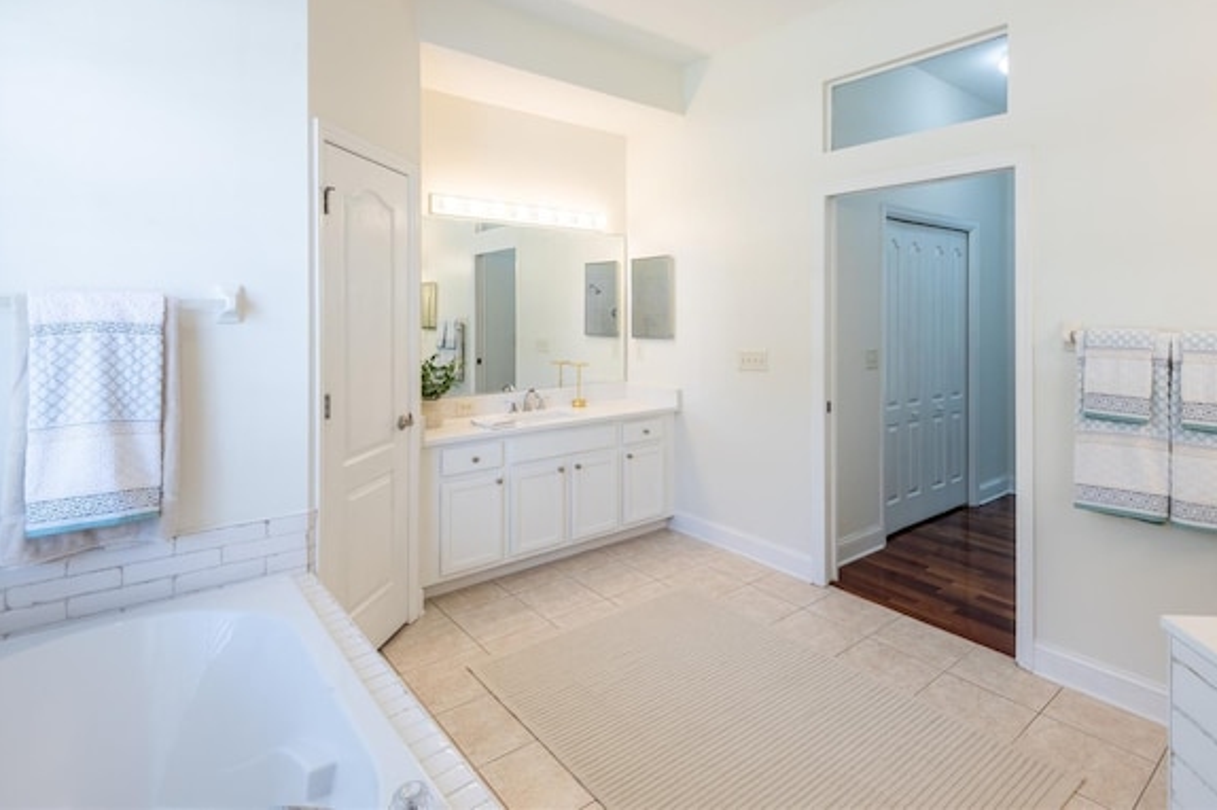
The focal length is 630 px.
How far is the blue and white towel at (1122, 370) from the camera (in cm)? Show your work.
Edge pixels: (1119, 329), (1119, 422)
Physical size ≈ 32.7 cm
Size in pixels = 422 - 329 = 93 px
Distance from the camera = focal length * physical size / size in pixels = 630 * 32.7 / 93 = 221.5 cm
